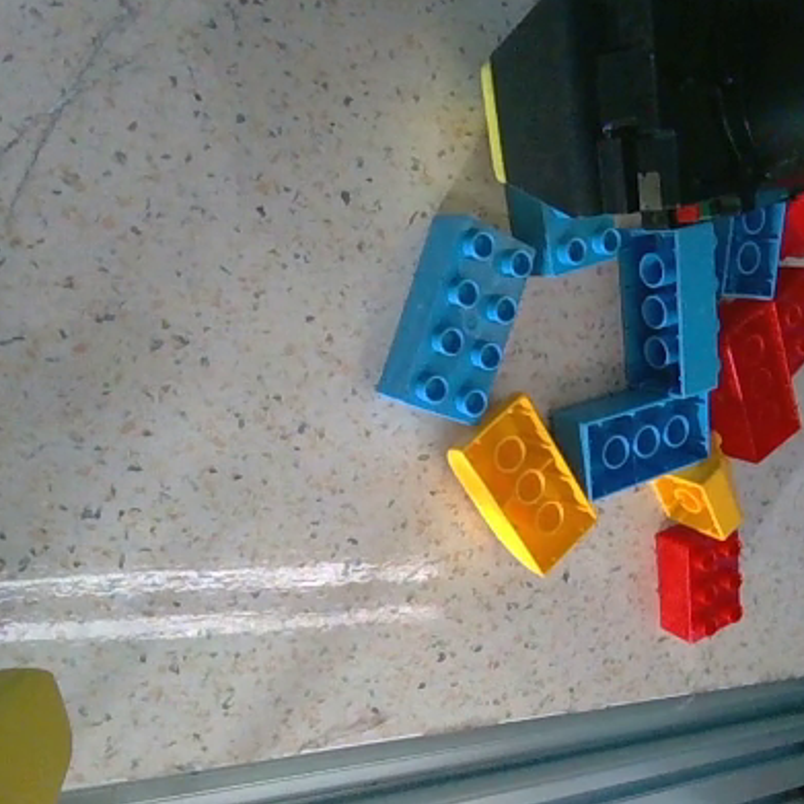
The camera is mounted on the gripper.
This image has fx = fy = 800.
Determine whether the yellow brick near (525, 482) is wider than 8 cm. Return JSON. Answer: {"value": false}
The blue brick near (453, 317): how long? In centimetres, please. No need to be exact. Return JSON. Answer: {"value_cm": 6}
Looking at the picture, what's the actual width of the red brick near (698, 580)? In centimetres, please. No need to be exact. Return JSON. Answer: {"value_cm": 4}
the blue brick near (453, 317) how wide
In centimetres, please. No need to be exact. Return JSON. Answer: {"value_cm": 4}
which of the blue brick near (453, 317) and the red brick near (698, 580) does the camera see from farther away
Return JSON. Answer: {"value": "red brick"}
